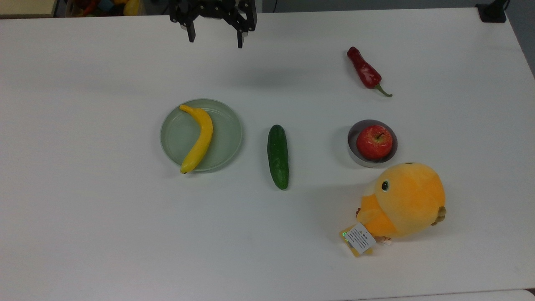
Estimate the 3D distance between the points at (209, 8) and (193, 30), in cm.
8.3
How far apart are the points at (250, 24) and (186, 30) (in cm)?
12.4
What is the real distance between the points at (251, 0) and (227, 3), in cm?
4.1
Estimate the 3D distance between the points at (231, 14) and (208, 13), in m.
0.041
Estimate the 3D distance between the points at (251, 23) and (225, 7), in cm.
5.2
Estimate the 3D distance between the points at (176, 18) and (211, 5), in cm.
7.5
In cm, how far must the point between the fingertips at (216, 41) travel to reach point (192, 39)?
4.4
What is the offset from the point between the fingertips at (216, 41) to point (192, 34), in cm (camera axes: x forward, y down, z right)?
-0.6, -1.2, -4.3
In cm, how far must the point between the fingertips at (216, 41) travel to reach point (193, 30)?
4.6
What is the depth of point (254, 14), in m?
0.647
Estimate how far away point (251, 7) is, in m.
0.631
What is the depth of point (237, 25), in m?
0.647
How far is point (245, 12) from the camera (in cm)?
62.3
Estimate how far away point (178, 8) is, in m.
0.660
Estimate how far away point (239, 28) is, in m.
0.652
